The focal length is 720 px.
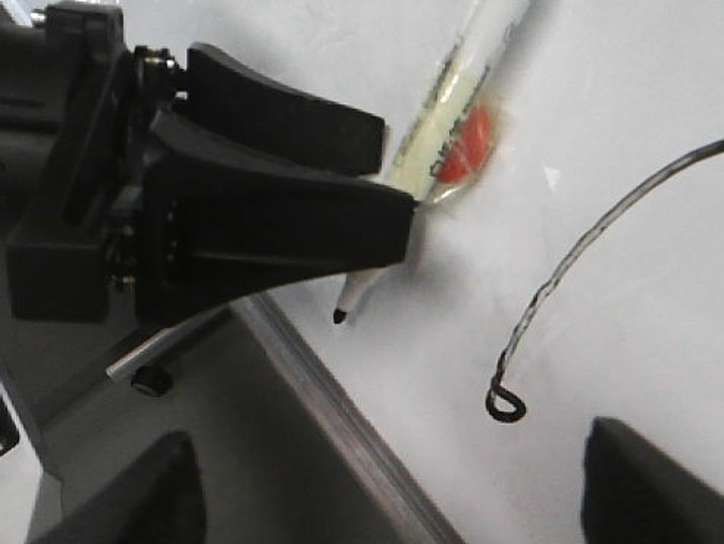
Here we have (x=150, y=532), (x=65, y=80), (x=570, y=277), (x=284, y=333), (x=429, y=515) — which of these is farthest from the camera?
(x=284, y=333)

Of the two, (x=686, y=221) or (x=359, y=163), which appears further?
(x=359, y=163)

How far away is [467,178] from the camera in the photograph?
248mm

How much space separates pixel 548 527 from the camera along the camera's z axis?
0.23 metres

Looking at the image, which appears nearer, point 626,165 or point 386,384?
point 626,165

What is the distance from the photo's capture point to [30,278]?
0.16m

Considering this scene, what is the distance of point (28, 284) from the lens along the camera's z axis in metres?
0.16

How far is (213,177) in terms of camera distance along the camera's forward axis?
17.9 centimetres

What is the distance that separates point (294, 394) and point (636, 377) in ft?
0.48

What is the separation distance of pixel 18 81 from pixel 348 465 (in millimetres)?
172

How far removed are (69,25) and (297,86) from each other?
5.41 inches

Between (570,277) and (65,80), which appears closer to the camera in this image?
(65,80)

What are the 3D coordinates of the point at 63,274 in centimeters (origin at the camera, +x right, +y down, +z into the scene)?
(-6.5, 0.1, 16.0)

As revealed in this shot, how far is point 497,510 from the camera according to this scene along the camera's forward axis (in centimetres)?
23.8

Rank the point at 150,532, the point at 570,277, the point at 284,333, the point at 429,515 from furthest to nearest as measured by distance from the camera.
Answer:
the point at 284,333
the point at 429,515
the point at 570,277
the point at 150,532

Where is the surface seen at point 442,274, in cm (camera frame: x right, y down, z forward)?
(2.9, 0.1, 26.0)

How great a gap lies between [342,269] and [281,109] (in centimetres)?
5.5

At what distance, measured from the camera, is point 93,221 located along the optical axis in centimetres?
16.7

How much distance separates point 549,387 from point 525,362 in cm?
1.2

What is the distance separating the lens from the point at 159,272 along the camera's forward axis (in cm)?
18.5

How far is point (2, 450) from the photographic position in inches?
18.07

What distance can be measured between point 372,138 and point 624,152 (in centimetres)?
8.0

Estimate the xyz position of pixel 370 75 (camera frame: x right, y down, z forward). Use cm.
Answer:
(0.4, -7.8, 28.9)
